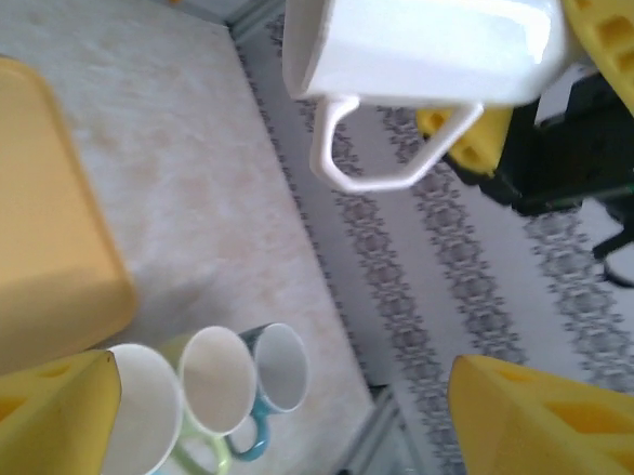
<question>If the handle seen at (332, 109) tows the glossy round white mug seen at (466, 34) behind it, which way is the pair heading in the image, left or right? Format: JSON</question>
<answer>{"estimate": "left"}</answer>
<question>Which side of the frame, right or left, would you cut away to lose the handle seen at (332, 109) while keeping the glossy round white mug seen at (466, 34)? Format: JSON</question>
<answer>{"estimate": "left"}</answer>
